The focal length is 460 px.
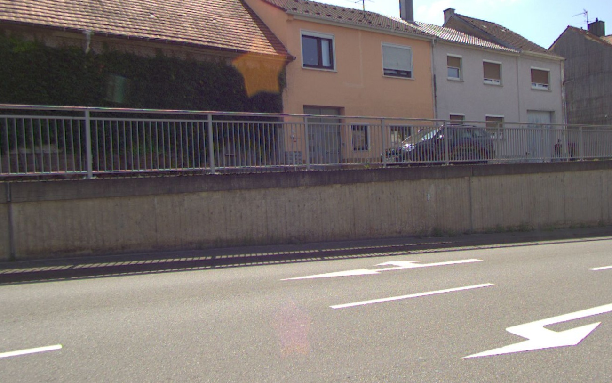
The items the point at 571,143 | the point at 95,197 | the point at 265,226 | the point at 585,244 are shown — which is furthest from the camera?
the point at 571,143

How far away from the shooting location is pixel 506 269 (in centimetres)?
863

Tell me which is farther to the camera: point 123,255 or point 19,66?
point 19,66

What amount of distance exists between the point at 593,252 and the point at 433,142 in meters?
4.85

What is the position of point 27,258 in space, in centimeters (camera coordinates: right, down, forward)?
(-492, 113, 804)

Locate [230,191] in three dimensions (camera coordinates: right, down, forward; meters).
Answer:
(-1.66, -0.01, 10.07)

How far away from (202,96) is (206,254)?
899 centimetres

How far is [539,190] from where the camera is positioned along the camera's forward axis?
16324 mm

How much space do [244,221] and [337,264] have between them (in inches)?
107

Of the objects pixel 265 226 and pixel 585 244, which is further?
pixel 585 244

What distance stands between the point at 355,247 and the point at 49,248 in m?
6.20

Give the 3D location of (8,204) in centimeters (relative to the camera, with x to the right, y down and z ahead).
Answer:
(-514, 22, 787)

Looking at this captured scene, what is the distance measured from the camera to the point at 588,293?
6.83 m

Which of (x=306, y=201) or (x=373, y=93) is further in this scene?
(x=373, y=93)

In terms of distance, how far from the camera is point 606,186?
18686 mm

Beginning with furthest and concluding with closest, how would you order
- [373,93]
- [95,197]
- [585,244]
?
[373,93], [585,244], [95,197]

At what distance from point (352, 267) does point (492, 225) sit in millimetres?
8227

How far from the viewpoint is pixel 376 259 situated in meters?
9.56

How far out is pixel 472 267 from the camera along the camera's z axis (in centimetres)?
861

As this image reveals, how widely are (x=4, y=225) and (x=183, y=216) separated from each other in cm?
313

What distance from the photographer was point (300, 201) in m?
11.1

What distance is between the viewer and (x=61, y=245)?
8293 mm

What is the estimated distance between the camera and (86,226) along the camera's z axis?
8.53 metres
